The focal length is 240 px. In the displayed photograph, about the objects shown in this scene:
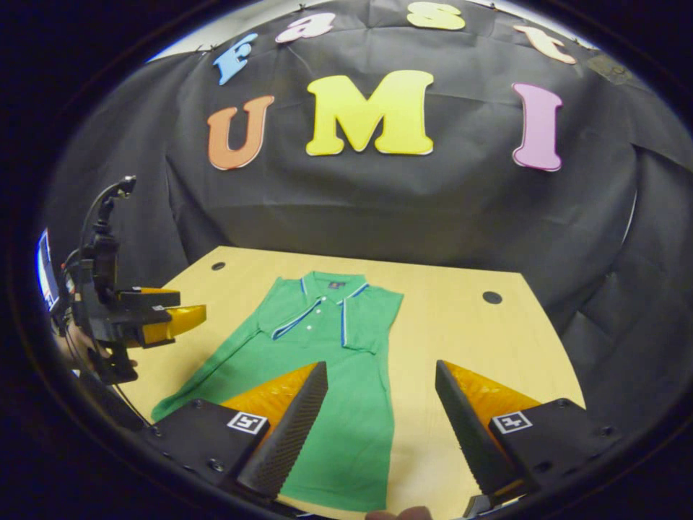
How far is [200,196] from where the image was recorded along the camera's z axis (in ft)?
2.55

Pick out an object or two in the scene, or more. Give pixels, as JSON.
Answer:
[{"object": "shirt", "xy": [328, 361]}]

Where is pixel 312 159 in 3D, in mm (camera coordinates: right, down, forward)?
(-105, -322, 601)

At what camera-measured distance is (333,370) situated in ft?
1.19

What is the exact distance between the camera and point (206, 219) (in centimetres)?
82.5

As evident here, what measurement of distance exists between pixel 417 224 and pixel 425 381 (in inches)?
18.06

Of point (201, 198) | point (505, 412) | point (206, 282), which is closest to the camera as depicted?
point (505, 412)

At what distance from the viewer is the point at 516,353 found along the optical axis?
326mm

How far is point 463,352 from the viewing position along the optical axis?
362 mm

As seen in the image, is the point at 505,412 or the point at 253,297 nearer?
the point at 505,412

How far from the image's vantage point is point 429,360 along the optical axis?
14.17 inches

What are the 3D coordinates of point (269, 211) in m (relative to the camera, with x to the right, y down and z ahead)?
(-0.259, -0.182, 0.723)

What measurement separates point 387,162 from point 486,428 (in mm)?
615

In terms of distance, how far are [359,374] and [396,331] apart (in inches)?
5.21

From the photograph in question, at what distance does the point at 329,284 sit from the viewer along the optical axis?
601 millimetres

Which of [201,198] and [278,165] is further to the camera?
[201,198]

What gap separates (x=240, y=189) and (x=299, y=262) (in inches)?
14.21

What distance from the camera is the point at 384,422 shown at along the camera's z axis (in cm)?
25.5
